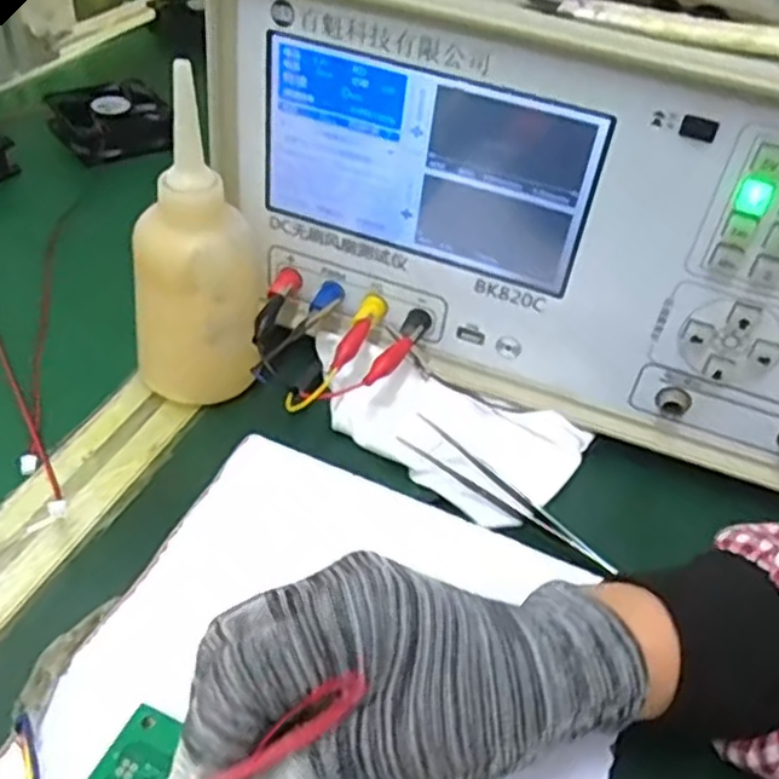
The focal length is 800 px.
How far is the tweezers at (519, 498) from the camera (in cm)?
38.1
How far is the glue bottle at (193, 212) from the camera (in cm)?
38.9
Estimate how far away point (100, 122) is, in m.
0.60
